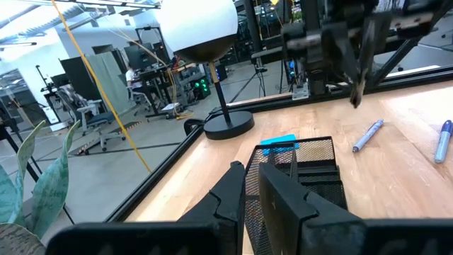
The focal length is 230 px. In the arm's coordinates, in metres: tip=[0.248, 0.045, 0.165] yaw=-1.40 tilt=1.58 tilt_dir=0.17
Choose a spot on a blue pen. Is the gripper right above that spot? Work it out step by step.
Blue pen: pixel (441, 155)
Spot straight below the gripper: below the image
Gap right in the image ≈ 0.270 m
Gap up in the image ≈ 0.209 m
Image right, in the arm's axes = (cos(yaw), sin(yaw)) = (cos(-1.40), sin(-1.40)) = (0.170, -0.985)
Image up, in the arm's axes = (-sin(yaw), cos(yaw)) = (0.985, 0.170)
Move = gap right × image right + gap up × image up = 0.270 × (0.170, -0.985) + 0.209 × (0.985, 0.170) = (0.252, -0.230) m
Goal = tip + move = (0.248, 0.045) + (0.252, -0.230) = (0.500, -0.185) m
Length of the move = √(0.252² + (-0.230)²) = 0.341 m
Lined up (within 0.02 m)? 0.341 ≥ 0.02, so no
